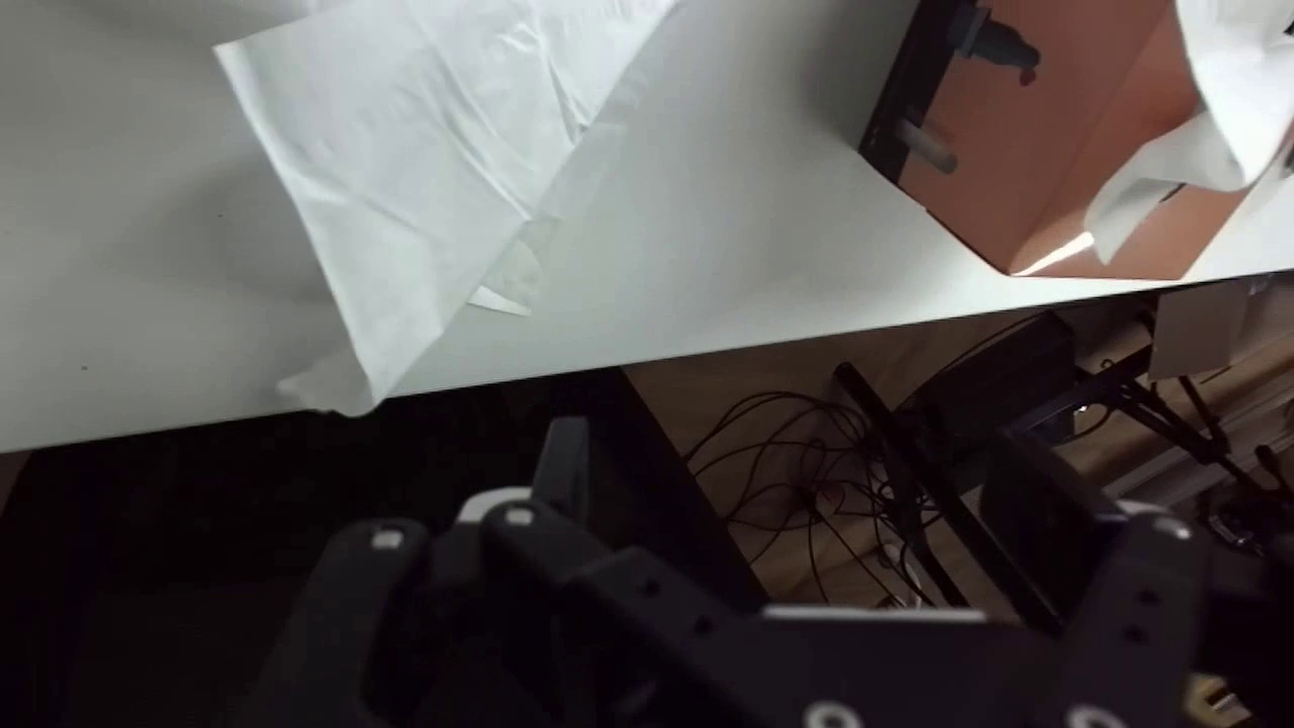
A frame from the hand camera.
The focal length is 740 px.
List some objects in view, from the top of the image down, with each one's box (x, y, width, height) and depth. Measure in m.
1. white tissue: [216, 0, 462, 416]; 0.323 m
2. white tissue: [1085, 0, 209, 263]; 0.265 m

